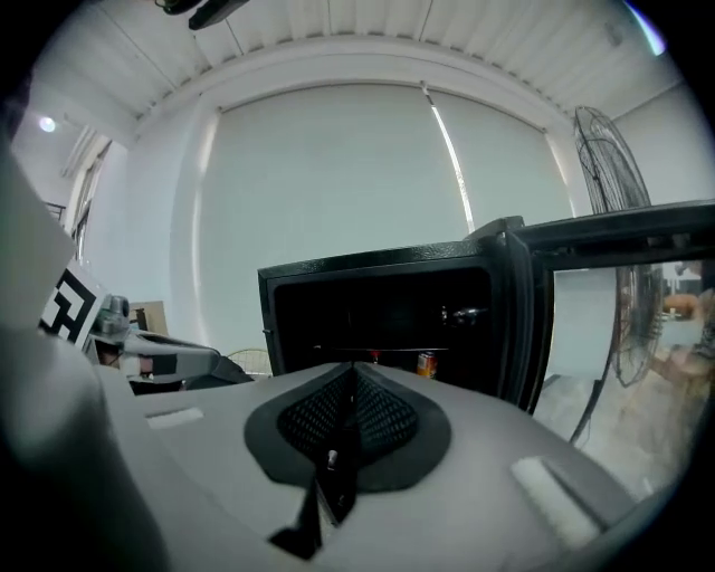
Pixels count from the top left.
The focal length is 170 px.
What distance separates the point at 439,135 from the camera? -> 0.894 metres
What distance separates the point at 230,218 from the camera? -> 0.887 metres
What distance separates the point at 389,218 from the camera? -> 0.890 metres
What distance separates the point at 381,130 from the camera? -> 0.891 metres
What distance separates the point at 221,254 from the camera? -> 0.887 metres
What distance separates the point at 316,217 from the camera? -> 0.892 metres
